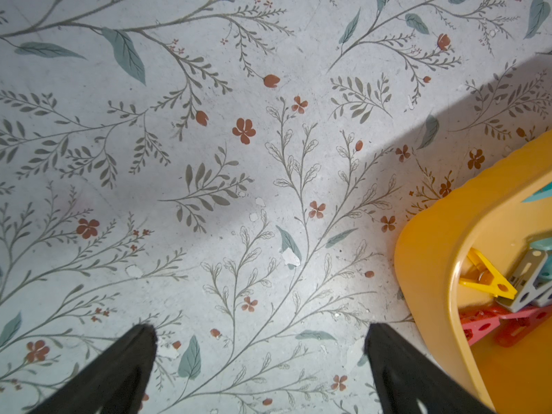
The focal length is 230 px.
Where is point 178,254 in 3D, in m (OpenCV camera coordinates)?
(-0.071, 0.032, 0.168)

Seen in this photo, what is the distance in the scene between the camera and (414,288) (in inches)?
6.57

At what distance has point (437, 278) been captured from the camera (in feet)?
0.455

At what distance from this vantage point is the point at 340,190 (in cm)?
18.3

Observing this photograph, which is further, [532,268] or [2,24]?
[532,268]

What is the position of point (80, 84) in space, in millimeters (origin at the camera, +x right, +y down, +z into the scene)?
(-128, -76, 148)

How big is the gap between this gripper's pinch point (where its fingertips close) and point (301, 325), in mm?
103

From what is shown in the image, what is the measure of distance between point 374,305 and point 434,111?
0.509 ft

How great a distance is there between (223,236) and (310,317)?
0.093 m

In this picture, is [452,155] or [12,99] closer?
[12,99]

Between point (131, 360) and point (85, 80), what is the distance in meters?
0.164

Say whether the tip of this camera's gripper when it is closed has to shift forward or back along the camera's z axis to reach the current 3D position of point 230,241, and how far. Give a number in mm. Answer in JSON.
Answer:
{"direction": "forward", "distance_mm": 78}

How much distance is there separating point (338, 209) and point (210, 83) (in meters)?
0.128

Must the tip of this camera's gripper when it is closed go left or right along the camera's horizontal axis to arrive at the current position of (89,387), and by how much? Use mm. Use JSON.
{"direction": "left", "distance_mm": 48}

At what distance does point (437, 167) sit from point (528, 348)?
16.6 cm

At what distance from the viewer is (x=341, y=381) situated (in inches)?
7.81

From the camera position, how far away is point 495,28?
187 millimetres

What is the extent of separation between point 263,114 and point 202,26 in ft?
0.222

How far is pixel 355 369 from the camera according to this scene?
0.653 feet

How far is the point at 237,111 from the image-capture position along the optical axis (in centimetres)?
16.6

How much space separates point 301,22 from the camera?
16.6 cm

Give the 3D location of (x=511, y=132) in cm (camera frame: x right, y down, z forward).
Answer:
(19.6, -5.8, 19.8)

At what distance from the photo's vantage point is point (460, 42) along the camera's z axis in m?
0.184

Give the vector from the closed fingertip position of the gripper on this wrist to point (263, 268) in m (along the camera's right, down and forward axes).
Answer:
(-0.008, -0.005, 0.084)

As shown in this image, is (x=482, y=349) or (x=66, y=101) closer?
(x=66, y=101)
